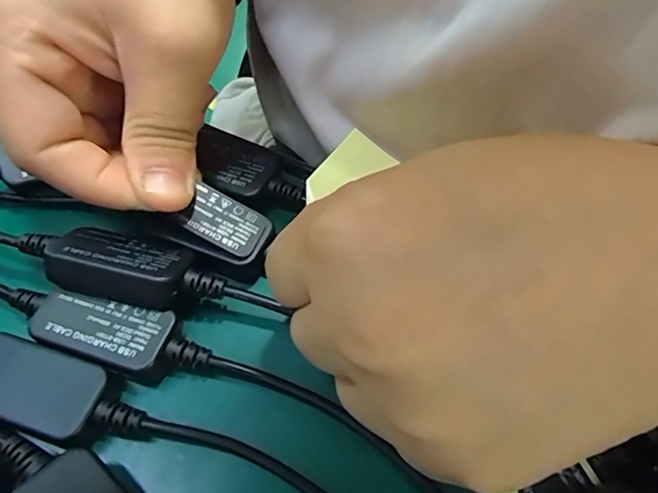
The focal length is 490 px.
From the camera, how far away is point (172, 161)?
5.80 inches

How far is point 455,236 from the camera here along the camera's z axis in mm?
87

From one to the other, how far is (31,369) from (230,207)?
0.074m

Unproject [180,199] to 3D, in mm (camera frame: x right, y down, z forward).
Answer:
(-45, -14, 149)

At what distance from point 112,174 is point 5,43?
1.60 inches

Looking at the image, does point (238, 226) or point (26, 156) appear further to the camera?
point (238, 226)

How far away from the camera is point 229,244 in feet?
0.514

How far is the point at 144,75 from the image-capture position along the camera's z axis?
13.8cm

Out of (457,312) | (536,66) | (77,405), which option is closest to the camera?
(457,312)

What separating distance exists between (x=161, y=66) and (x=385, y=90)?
65 mm

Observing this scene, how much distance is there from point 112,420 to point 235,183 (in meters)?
0.085

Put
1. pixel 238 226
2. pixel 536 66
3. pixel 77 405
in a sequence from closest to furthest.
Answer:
pixel 536 66, pixel 77 405, pixel 238 226

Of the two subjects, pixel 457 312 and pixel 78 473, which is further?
pixel 78 473

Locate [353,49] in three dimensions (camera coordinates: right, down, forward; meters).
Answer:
(0.008, -0.062, 0.155)

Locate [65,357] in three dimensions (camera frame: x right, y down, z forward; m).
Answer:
(-0.076, 0.032, 0.142)

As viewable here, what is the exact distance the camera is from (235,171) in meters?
0.177

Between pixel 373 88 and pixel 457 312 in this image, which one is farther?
pixel 373 88

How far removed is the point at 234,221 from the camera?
0.528 ft

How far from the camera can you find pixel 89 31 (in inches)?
5.23

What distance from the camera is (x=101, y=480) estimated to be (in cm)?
12.2

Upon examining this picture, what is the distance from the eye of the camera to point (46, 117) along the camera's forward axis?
0.436ft

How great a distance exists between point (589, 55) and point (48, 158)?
5.38 inches
